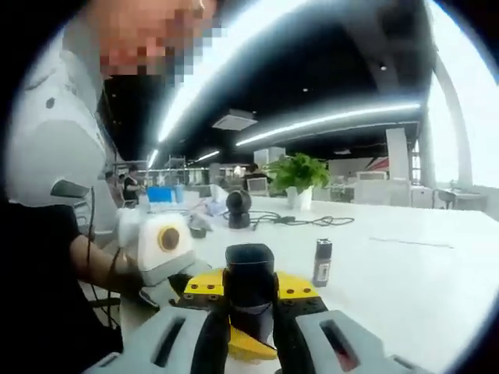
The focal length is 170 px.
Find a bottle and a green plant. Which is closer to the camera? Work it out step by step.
Bottle: at (324, 245), depth ≈ 21.7 cm
Green plant: at (300, 171), depth ≈ 82.8 cm
Comparison: 21.7 < 82.8
Closer: bottle
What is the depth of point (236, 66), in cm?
204.2
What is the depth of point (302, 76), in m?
2.24
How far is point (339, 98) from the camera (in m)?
2.70
